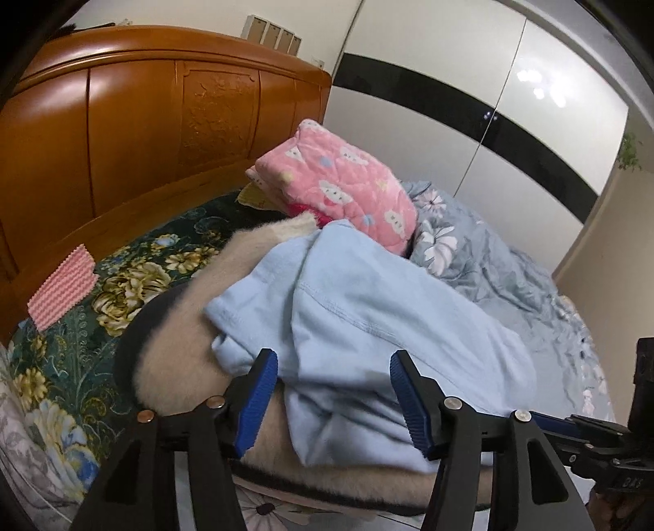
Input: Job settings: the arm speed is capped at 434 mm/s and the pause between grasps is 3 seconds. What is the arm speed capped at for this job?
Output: 434 mm/s
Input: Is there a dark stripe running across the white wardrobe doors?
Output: Yes, a black stripe runs across the wardrobe doors.
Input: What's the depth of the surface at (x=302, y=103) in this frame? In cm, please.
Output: 101.1 cm
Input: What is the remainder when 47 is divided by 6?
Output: The remainder is 5.
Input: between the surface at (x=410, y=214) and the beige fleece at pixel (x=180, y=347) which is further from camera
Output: the surface at (x=410, y=214)
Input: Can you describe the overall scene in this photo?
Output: A bed with a carved wooden headboard is covered with a pile of fabrics, including a light blue cloth, a tan fuzzy item and a folded pink patterned piece. Behind the bed is a glossy white wardrobe with a black stripe. Black gripper jaws with blue pads reach in from the bottom of the view.
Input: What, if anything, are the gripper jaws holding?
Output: The jaws are open and do not appear to be holding anything.
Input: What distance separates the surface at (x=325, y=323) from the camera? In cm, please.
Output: 14.9 cm
